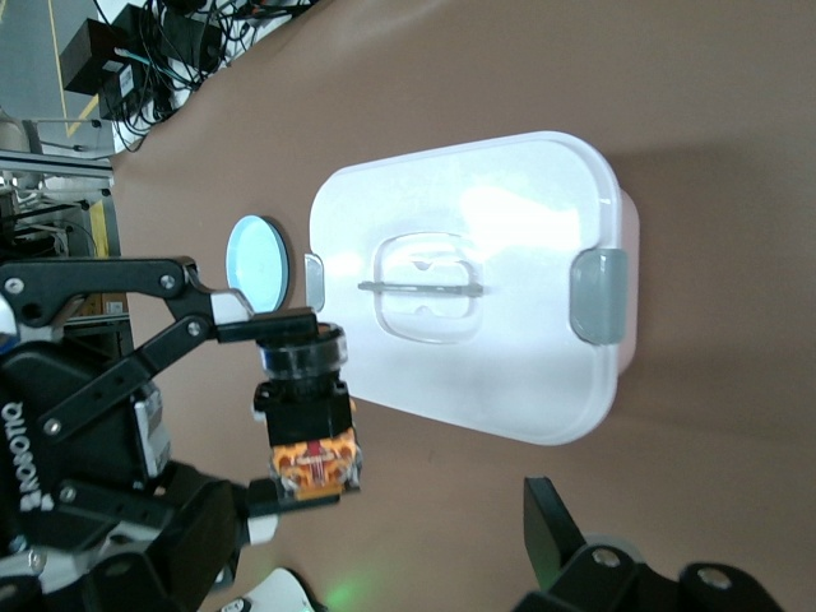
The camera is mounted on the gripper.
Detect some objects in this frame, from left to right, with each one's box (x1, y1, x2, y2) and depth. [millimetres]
- light blue round lid: [226, 215, 289, 312]; 843 mm
- white plastic storage box: [306, 131, 639, 445]; 387 mm

